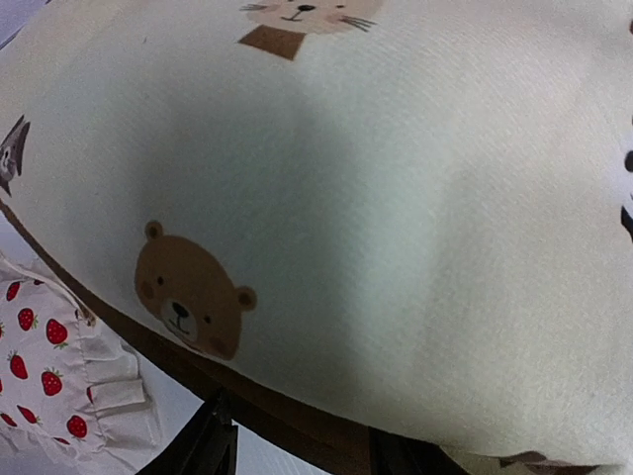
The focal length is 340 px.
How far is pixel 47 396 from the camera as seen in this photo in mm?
164

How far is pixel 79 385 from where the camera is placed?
0.177 m

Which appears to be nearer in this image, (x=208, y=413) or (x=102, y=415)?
(x=208, y=413)

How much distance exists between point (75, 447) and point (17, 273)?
0.162 m

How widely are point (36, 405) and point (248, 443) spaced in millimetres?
155

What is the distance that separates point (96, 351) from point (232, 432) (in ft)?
0.523

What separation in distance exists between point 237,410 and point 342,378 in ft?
0.149

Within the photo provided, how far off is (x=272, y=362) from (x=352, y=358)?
0.018 metres

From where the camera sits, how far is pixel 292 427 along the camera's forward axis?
0.284ft

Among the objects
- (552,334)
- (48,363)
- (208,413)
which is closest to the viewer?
(552,334)

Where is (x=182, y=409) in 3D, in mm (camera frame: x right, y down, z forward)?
(-87, 123, 201)

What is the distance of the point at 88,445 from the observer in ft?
0.550

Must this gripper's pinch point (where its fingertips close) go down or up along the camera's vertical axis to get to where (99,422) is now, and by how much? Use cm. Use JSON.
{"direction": "down", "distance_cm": 7.7}

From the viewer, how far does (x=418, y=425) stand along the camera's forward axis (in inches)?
2.38

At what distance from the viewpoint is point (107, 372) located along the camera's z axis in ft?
0.624

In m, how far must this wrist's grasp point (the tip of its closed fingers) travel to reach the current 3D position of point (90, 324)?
0.180

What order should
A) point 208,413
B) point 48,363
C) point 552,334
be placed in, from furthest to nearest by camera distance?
point 48,363 > point 208,413 > point 552,334

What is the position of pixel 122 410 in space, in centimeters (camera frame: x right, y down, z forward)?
(-12.7, 12.2, 18.4)

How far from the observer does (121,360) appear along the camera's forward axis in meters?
0.197

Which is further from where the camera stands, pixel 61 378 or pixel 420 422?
pixel 61 378

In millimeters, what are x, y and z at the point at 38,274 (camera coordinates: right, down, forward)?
(-204, 32, 197)

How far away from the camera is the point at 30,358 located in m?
0.165

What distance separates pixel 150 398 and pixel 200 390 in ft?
0.483

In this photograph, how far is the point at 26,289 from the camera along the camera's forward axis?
0.599 ft

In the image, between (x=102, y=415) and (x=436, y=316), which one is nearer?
(x=436, y=316)

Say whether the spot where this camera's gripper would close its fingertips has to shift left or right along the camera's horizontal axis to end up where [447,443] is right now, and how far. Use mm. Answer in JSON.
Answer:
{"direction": "right", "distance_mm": 31}

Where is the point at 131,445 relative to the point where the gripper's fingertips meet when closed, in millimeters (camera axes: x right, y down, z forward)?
(-123, 96, 87)
